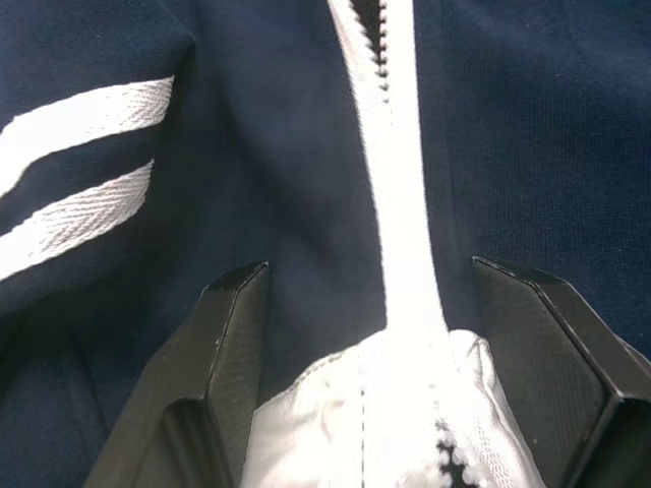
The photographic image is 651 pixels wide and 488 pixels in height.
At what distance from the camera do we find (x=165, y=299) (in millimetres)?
98

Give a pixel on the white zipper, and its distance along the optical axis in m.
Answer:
(402, 203), 0.100 m

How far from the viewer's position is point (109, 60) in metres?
0.077

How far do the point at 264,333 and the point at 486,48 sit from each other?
0.092 m

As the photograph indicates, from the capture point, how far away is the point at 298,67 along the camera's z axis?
10.3 cm

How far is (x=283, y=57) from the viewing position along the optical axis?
10.3cm

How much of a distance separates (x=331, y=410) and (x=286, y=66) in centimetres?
8.4

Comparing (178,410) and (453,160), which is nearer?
(178,410)

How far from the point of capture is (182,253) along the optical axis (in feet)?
0.333

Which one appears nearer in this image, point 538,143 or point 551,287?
point 551,287

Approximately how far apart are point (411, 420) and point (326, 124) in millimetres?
71

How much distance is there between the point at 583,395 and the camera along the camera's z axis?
62 millimetres

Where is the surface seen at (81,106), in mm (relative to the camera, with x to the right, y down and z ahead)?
(-46, -26, 75)

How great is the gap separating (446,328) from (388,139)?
4.8 cm

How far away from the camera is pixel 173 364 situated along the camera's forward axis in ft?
0.205

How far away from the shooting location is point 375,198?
0.099 metres

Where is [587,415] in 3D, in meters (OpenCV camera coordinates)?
(0.040, 0.026, 0.061)

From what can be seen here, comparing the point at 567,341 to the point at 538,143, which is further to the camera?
the point at 538,143
